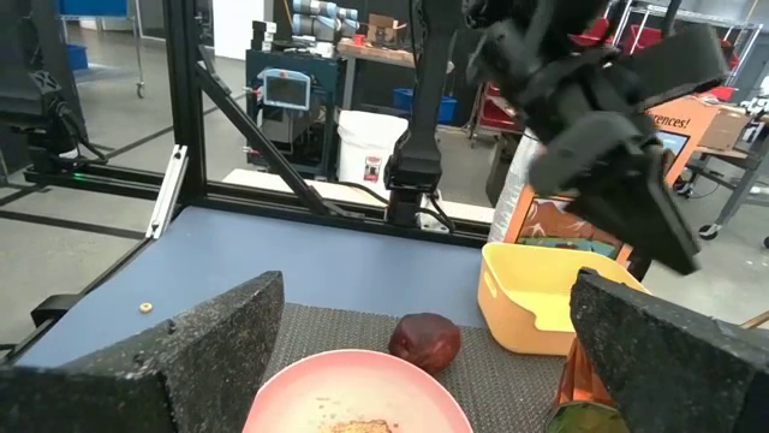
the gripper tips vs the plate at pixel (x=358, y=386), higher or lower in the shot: Higher.
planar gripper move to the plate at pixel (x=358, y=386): Left by 1 in, down by 9 in.
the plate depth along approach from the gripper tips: 8 in.
